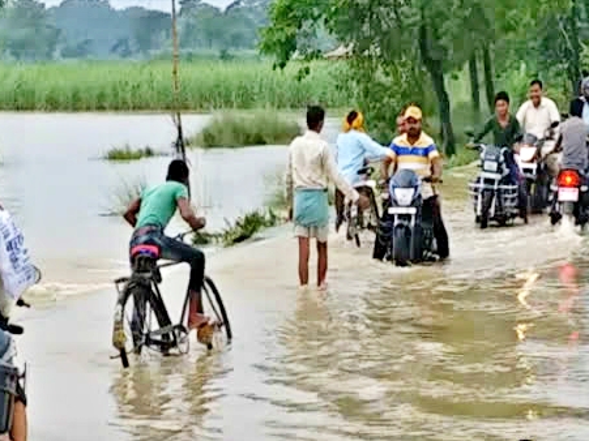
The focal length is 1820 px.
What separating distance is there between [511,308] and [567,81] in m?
32.0

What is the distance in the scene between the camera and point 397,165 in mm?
17675

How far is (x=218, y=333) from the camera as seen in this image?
1313 cm

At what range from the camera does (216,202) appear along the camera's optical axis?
99.4 ft

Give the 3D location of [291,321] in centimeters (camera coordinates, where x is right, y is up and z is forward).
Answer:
(-2, -79, 1422)

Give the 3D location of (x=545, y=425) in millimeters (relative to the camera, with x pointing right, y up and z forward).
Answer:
(1398, -1148, 10191)

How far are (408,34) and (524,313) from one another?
23193 millimetres

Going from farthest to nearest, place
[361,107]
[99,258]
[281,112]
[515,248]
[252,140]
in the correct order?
1. [281,112]
2. [252,140]
3. [361,107]
4. [99,258]
5. [515,248]

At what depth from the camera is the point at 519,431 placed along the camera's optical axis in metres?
10.1

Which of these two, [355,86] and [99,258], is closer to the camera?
[99,258]

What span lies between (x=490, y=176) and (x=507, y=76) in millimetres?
33960

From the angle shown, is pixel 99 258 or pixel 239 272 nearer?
pixel 239 272

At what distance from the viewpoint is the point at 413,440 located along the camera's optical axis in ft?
32.4

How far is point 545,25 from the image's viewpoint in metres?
47.6

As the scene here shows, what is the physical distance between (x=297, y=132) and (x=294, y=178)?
3303cm

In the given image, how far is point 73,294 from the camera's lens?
1827cm

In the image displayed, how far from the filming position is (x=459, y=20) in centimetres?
3604

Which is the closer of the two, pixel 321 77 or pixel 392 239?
pixel 392 239

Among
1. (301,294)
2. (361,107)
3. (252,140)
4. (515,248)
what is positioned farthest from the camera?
(252,140)

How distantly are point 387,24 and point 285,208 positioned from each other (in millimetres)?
11117

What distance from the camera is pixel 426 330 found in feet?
44.7

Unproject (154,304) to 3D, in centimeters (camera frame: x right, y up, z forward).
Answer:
(-93, -56, 1207)

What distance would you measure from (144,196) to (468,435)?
3221 mm
